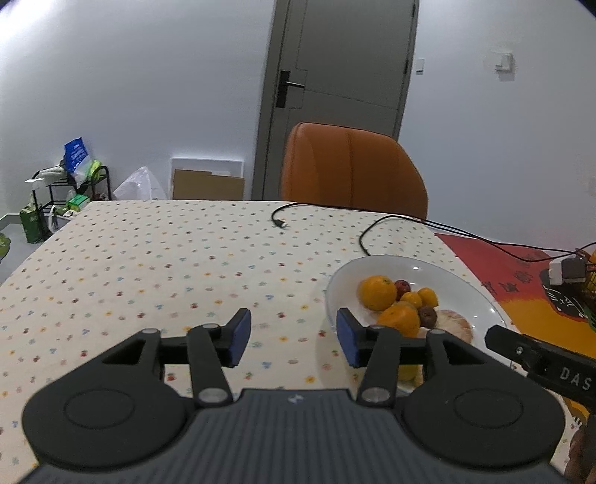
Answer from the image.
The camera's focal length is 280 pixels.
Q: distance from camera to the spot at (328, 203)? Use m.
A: 0.66 m.
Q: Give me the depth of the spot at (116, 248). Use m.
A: 0.33 m.
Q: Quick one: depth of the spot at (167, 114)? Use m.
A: 1.40 m.
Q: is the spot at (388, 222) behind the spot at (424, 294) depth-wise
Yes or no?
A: Yes.
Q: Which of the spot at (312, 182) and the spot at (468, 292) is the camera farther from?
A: The spot at (312, 182).
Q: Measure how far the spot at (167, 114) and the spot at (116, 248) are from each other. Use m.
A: 1.45 m.
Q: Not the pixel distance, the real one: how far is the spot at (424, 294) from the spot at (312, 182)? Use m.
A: 0.38 m.
